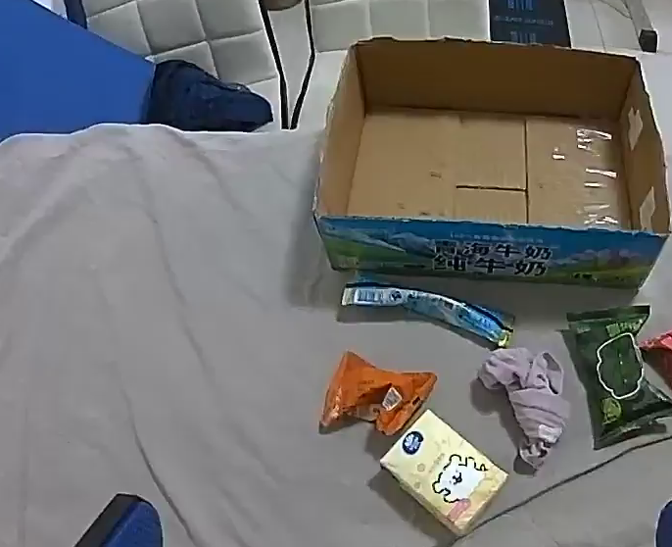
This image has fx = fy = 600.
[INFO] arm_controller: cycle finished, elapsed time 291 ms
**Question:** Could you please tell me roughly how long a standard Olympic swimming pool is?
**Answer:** 50 metres

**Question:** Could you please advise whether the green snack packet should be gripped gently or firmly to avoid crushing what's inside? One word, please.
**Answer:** Gently

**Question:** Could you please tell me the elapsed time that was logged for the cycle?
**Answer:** The logged elapsed time was 291 ms.

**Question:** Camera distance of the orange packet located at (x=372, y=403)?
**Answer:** Around 0.490 metres

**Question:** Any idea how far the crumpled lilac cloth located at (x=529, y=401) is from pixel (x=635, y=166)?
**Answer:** Around 0.277 metres

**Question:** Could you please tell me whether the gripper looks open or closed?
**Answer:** The gripper appears to be open, with its blue tips far apart at the lower edges.

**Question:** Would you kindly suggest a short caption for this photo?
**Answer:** Snacks beside an empty cardboard box

